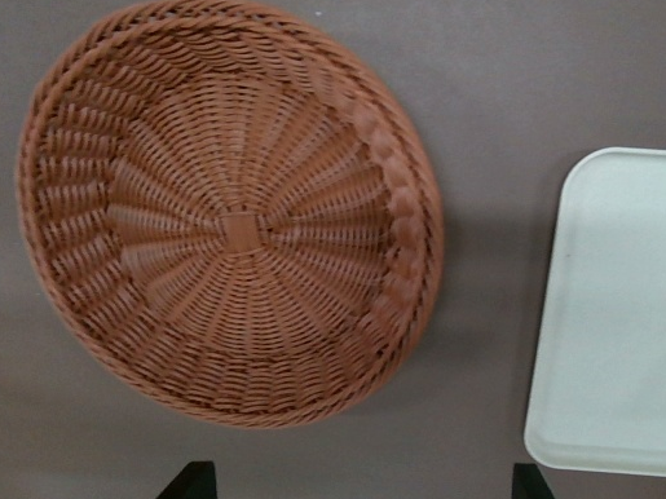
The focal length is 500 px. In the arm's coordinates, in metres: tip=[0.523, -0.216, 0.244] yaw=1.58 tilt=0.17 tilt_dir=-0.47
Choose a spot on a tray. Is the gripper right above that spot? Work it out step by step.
Tray: pixel (636, 314)
Spot straight below the gripper: (408, 296)
Offset right in the image ≈ 0.175 m
Offset up in the image ≈ -0.029 m
Image right, in the arm's axes = (cos(yaw), sin(yaw)) = (cos(1.58), sin(1.58)) = (-0.009, 1.000)
Image up, in the arm's axes = (-sin(yaw), cos(yaw)) = (-1.000, -0.009)
Move = offset right × image right + offset up × image up = 0.175 × (-0.009, 1.000) + (-0.029) × (-1.000, -0.009) = (0.027, 0.175) m
Target = tip + move = (0.523, -0.216) + (0.027, 0.175) = (0.550, -0.041) m
Length of the move = √(0.027² + 0.175²) = 0.177 m
Lined up (within 0.02 m)? 0.177 ≥ 0.02, so no
